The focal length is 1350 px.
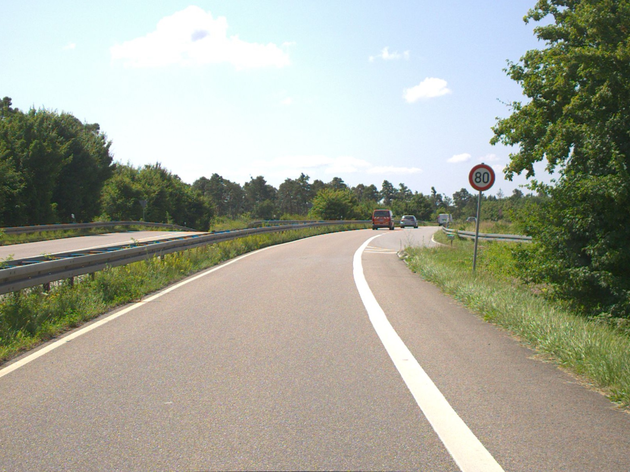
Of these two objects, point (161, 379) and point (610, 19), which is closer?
point (161, 379)

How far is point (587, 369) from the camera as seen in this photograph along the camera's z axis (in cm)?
1299

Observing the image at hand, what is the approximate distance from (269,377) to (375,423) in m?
2.77

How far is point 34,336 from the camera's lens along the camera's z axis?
14.9 m

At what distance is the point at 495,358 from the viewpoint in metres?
14.3

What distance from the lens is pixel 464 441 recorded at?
9.10 meters

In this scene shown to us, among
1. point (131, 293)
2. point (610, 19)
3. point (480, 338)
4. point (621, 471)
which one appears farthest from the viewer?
point (131, 293)

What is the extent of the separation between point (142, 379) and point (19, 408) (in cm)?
194

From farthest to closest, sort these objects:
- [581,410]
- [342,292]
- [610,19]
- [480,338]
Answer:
[342,292], [610,19], [480,338], [581,410]

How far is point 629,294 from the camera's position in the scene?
69.0 feet

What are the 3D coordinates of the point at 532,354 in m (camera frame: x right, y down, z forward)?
(2.38, 1.29, 14.82)

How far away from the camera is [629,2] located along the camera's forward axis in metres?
22.3

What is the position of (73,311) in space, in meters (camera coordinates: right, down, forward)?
(-3.24, 1.01, 18.04)

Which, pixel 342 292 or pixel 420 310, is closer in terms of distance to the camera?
pixel 420 310

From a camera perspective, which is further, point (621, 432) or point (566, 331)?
point (566, 331)

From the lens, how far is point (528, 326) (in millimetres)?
17335

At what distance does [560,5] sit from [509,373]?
11.5 m

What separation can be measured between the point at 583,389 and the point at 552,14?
40.1ft

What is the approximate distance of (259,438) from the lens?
9.11 meters

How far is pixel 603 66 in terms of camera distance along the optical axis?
20.3m

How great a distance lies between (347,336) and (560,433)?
284 inches

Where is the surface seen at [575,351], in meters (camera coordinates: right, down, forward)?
(2.63, 1.16, 13.69)

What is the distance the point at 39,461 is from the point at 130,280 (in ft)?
48.4
